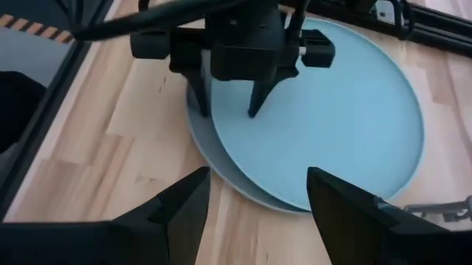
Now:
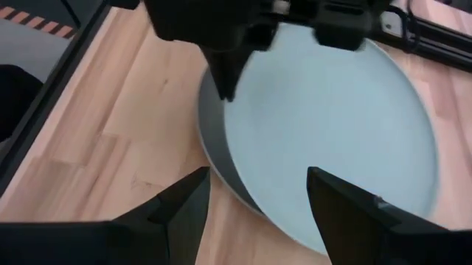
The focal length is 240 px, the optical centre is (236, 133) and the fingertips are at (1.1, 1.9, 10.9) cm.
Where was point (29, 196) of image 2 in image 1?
[40, 196]
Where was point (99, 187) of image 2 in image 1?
[105, 184]
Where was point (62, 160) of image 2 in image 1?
[69, 161]
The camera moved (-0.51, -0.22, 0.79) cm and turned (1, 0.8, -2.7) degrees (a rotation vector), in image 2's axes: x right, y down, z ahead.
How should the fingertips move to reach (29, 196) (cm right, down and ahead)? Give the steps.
Same point in image 1: (40, 196)
Lens distortion: small
Corrected for the turn = (40, 196) rotated by (-1, -0.8, 2.7) degrees = (31, 192)
Disparity in y = 192 - 196 = -4 px, too small to triangulate
Depth ~ 20.8 cm
Right of the camera ~ -18.2 cm
Down from the camera ~ 5.5 cm
Offset = (right, down, depth) - fingertips = (-18.2, 5.5, 20.8) - (1.1, 1.9, 10.9) = (-19.3, 3.6, 9.9) cm
Would closing now pinch that exact spot? no
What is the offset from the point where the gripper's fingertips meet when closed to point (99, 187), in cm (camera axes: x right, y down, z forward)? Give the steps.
Same point in image 1: (105, 184)
Lens distortion: small
Corrected for the turn = (105, 184) rotated by (-1, -0.8, 2.7) degrees = (98, 182)
Disparity in y = 182 - 187 = -5 px, too small to triangulate
Depth ~ 22.3 cm
Right of the camera ~ -12.9 cm
Down from the camera ~ 5.0 cm
Offset = (right, down, depth) - fingertips = (-12.9, 5.0, 22.3) - (1.1, 1.9, 10.9) = (-14.0, 3.1, 11.4) cm
Would closing now pinch that exact spot? no
